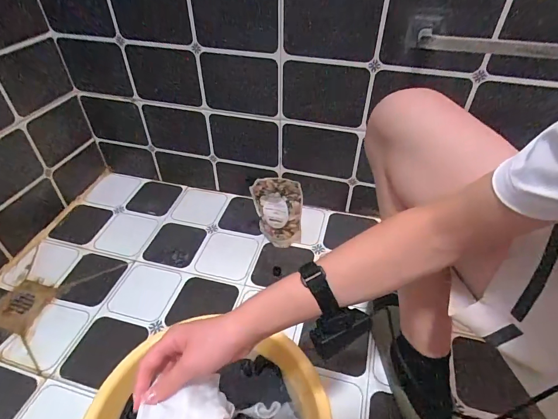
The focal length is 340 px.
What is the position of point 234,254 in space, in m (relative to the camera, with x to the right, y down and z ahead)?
(-0.114, 0.117, 0.878)

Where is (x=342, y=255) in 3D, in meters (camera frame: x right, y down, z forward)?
(0.073, 0.053, 0.391)

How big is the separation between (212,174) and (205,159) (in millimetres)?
58

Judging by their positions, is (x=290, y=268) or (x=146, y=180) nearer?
(x=290, y=268)

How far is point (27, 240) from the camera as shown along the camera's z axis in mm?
909

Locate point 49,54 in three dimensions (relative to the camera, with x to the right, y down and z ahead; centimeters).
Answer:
(-57.2, -38.6, 84.7)

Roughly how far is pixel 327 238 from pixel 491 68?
570 millimetres

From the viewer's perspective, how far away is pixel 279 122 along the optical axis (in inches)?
33.16

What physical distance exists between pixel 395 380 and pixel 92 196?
0.942 metres

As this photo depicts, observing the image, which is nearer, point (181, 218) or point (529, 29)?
point (529, 29)

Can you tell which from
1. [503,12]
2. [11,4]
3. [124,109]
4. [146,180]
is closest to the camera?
[503,12]

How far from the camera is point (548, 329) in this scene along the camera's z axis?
1.177 ft

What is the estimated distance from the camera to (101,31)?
842mm

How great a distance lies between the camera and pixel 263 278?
31.79 inches

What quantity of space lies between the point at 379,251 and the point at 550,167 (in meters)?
0.174

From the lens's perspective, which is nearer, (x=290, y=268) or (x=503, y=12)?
(x=503, y=12)

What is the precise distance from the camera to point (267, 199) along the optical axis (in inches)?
32.10

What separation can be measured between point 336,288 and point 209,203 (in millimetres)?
693

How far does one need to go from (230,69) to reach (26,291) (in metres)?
0.723

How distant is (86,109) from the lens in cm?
97.7

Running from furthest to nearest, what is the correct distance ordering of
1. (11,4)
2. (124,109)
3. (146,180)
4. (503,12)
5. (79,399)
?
(146,180), (124,109), (11,4), (79,399), (503,12)

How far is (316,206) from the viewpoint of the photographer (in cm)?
96.3

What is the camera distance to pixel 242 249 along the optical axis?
0.892 meters
